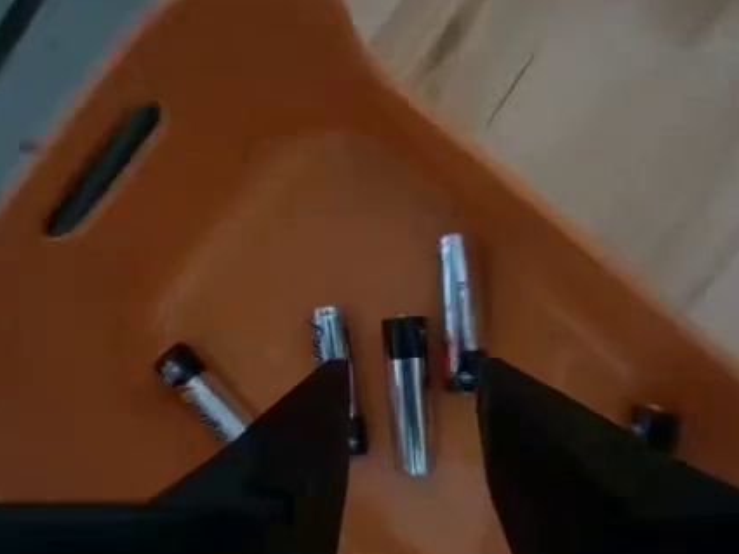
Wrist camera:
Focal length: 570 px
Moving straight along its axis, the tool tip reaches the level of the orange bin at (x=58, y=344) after 5.2 cm.
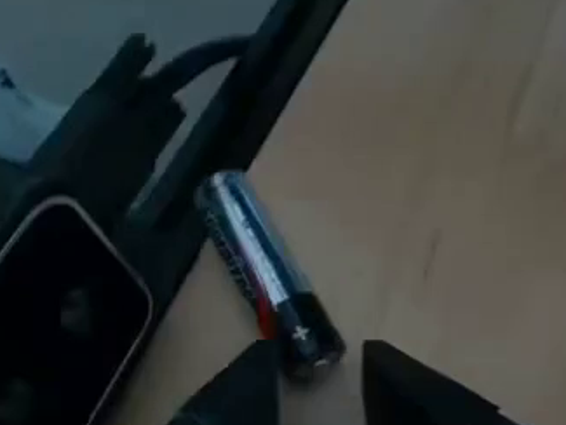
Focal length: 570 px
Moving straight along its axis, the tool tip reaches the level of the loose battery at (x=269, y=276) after 1.7 cm.
